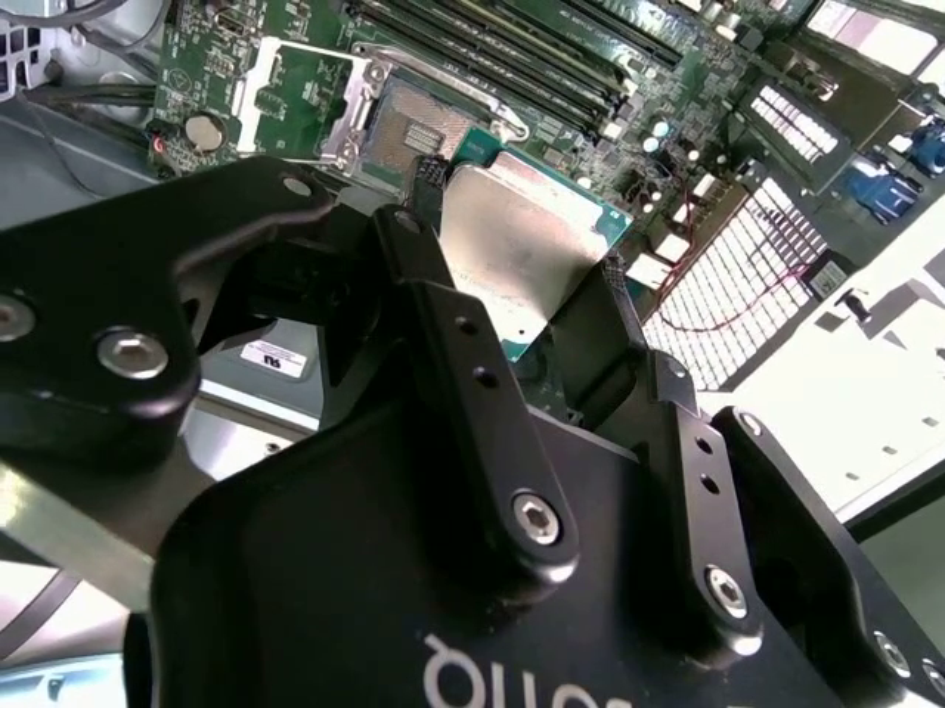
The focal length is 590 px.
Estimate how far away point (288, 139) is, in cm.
33.2
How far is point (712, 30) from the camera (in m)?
0.287
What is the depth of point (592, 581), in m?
0.074
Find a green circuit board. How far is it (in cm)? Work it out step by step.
Location: (576, 65)
Endpoints: (157, 102), (722, 102)
Apparent size = 722 - 157 = 565 px
Actual size ≈ 30.9 cm
Distance from the camera = focal length · actual size / apparent size = 590 · 30.9 / 565 = 32.3 cm
